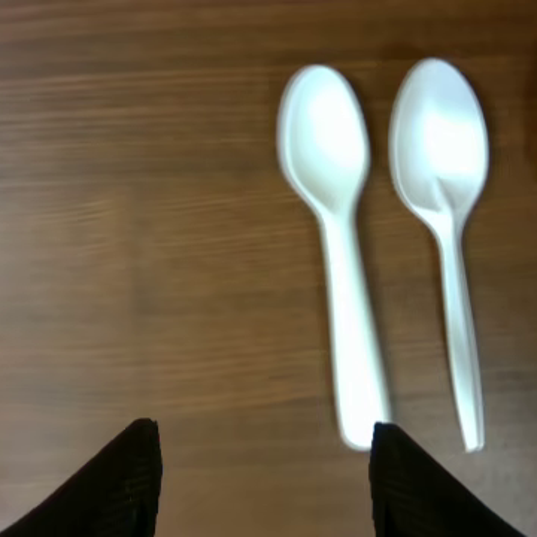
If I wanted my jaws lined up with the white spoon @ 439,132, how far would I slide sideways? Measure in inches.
right by 2.6

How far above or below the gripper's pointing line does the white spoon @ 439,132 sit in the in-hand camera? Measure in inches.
up by 1.6

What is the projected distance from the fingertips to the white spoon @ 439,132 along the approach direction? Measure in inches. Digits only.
4.6

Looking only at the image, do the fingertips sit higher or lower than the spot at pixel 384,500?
higher

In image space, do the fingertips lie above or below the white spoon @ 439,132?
below

